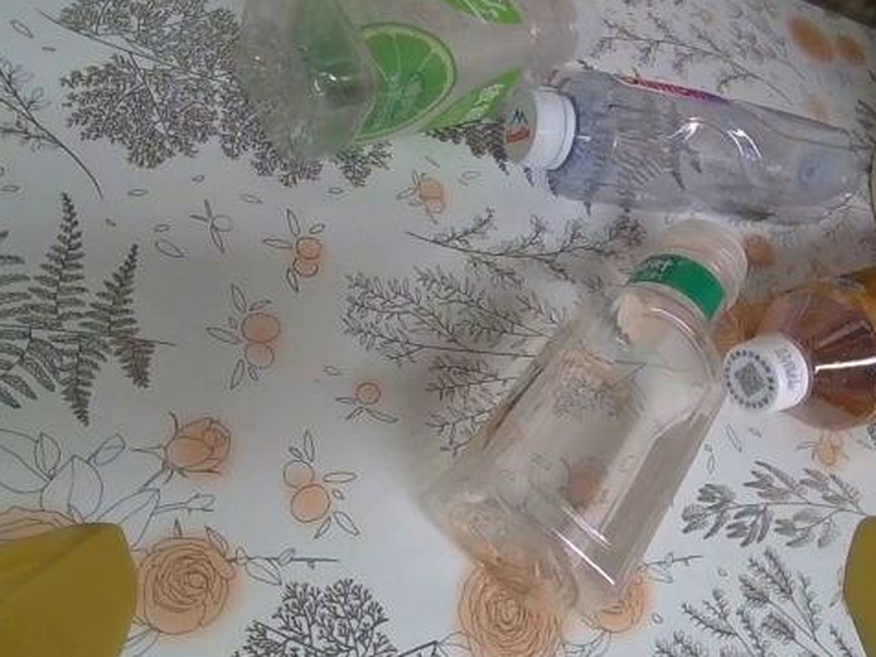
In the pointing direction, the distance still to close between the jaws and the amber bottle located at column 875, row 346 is 177mm.
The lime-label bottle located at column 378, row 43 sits 195mm from the gripper's fingertips.
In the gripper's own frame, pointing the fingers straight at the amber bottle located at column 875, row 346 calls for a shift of 156mm to the right and 72mm down.
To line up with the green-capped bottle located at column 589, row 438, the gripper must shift right.
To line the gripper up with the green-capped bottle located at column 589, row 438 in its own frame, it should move 32mm to the right and 63mm down.
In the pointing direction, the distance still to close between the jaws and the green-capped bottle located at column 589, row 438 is 107mm.
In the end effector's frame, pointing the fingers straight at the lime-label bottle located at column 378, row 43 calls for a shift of 36mm to the left and 42mm up.
